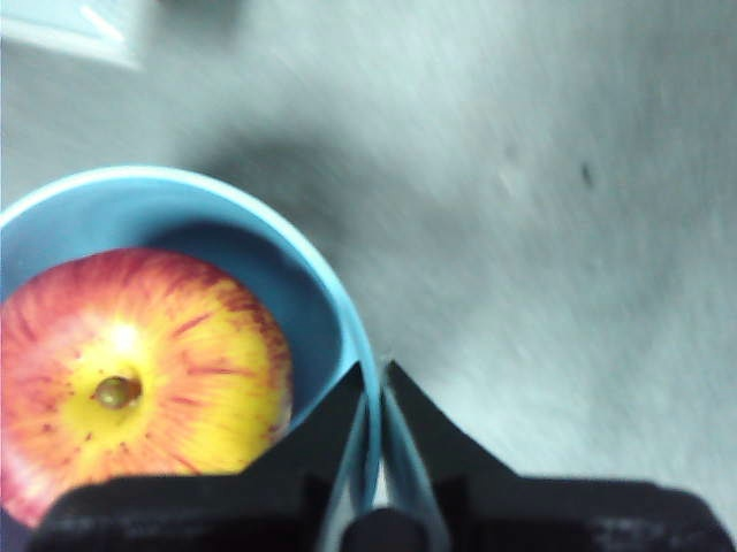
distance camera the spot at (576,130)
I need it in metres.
0.168 metres

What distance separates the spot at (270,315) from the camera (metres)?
0.134 metres

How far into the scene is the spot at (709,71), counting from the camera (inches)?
6.3 inches

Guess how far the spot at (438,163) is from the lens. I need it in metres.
0.176 metres

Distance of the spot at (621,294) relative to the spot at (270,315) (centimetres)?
11.3 centimetres

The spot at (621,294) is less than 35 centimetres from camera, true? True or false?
true

